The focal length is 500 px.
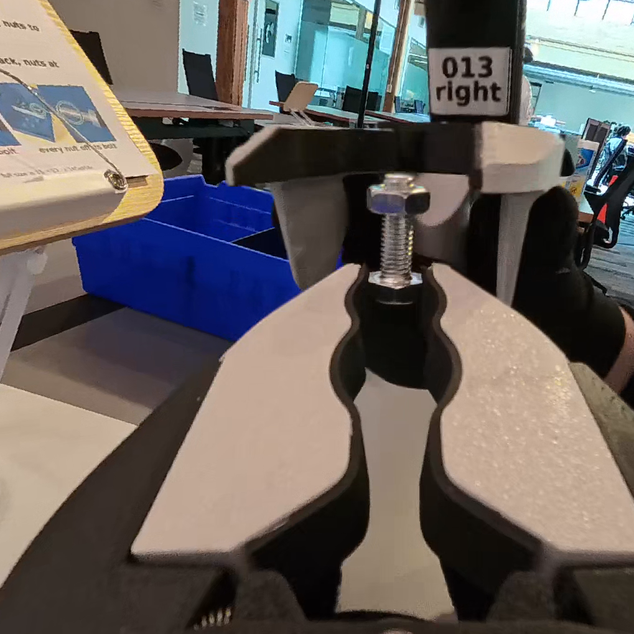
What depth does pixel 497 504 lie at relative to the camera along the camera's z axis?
0.07 meters

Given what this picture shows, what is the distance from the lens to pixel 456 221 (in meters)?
0.20

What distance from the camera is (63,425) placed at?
372 mm

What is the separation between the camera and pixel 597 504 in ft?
0.20

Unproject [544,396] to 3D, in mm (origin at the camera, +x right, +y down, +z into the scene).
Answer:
(40, 14, 80)

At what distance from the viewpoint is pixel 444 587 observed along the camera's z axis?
27.5cm

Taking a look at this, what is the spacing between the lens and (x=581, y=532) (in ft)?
0.20

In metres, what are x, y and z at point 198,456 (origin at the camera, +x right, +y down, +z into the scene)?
(-0.016, 0.021, 0.079)

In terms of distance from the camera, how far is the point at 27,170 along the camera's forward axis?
0.27 m

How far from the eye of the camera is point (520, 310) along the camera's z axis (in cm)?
22.8

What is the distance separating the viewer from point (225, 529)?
68mm

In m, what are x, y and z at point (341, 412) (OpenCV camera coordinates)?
(0.005, 0.016, 0.083)

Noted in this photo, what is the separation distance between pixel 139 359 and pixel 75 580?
1.361 ft
